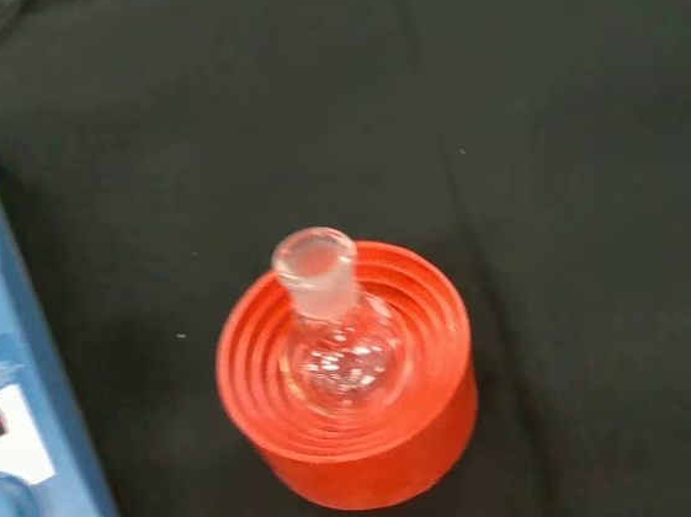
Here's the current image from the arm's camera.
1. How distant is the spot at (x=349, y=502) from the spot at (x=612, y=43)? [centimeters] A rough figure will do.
~28 cm.
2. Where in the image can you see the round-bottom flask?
(x=334, y=345)
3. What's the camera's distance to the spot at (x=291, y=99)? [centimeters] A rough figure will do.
~43 cm.
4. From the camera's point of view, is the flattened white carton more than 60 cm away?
Not found.
